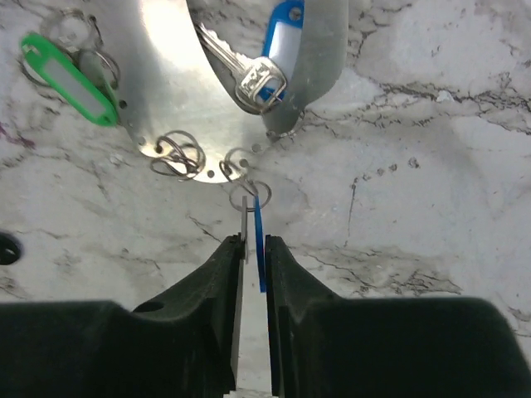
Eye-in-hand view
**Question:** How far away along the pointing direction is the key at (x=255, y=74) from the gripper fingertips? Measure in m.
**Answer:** Still 0.073 metres.

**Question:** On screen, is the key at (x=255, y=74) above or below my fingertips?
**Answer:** In the image, the key at (x=255, y=74) is above the fingertips.

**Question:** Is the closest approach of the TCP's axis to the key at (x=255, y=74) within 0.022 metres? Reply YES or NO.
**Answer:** NO

